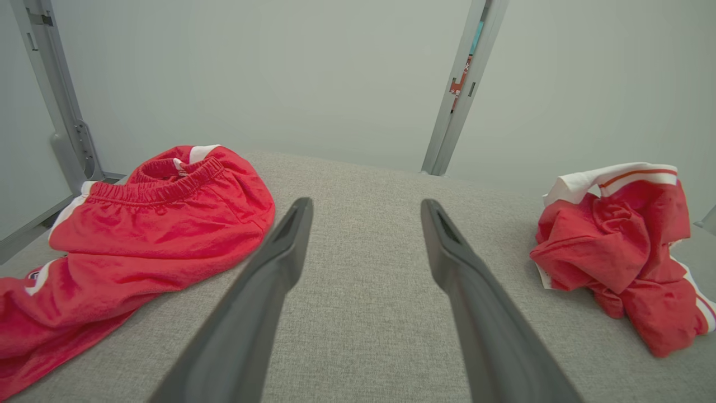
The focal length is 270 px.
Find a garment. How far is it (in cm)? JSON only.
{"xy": [615, 251], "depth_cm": 22.3}
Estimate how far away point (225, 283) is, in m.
0.225
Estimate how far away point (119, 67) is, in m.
0.665
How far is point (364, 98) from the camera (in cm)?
69.9
